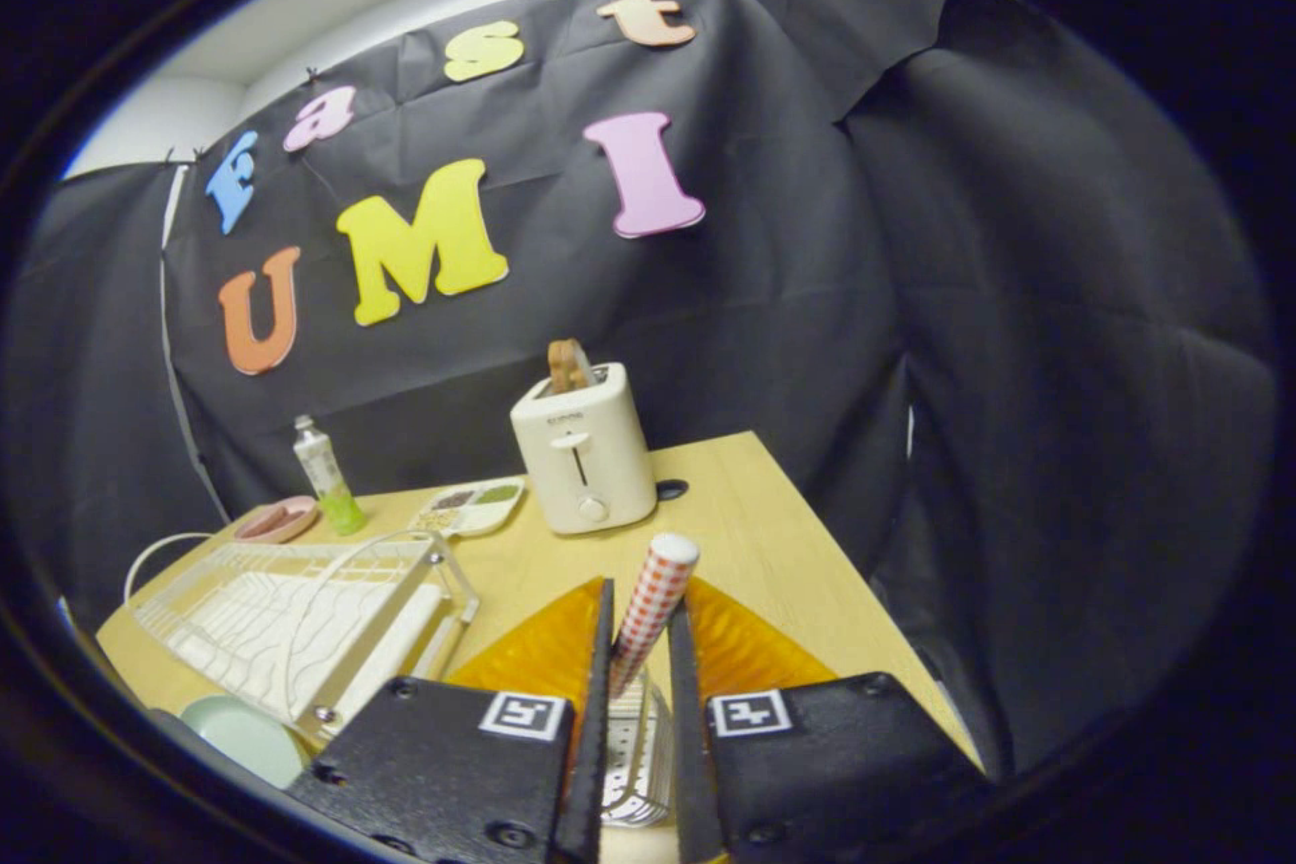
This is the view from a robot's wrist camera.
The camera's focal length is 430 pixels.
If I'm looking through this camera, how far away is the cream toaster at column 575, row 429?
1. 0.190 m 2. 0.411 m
2.

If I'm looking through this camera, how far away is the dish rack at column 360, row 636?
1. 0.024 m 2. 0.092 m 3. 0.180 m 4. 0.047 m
3.

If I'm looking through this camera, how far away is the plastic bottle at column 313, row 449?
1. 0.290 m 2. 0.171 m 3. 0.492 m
3.

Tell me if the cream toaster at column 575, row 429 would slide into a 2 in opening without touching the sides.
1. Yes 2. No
2.

